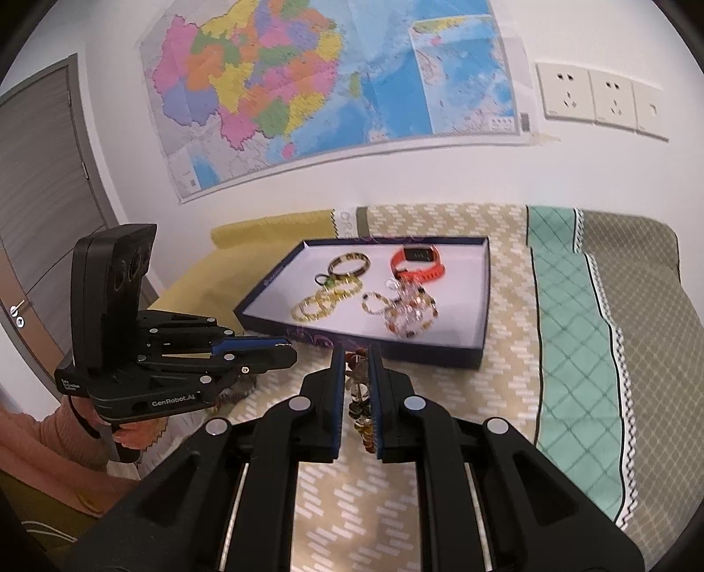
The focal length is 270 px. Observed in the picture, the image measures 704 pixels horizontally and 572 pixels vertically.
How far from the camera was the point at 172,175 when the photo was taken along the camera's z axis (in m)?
0.68

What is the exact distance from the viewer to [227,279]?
48.8cm

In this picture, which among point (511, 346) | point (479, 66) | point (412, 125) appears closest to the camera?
point (511, 346)

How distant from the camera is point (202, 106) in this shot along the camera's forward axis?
0.48 metres

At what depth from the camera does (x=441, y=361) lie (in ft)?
0.73

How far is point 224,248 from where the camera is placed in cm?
65.0

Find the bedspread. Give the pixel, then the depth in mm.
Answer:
[568,352], 186 mm

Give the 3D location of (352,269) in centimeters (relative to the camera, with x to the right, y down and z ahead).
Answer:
(-0.4, -2.0, 39.2)

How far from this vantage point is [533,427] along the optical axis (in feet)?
0.49

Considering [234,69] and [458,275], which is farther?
[234,69]

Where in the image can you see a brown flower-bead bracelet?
(362, 398)

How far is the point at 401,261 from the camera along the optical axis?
37.2 centimetres

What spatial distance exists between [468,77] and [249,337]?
42.2cm

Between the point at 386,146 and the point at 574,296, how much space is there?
35.2cm

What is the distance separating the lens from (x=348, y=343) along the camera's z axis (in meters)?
0.26

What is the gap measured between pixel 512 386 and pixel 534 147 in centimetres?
33.4

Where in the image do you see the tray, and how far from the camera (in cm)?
(440, 352), 21.5 cm

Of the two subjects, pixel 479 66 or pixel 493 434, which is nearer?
pixel 493 434

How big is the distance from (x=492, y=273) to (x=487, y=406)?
0.599 ft

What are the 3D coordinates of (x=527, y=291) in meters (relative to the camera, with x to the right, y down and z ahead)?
(0.196, 0.010, 0.262)
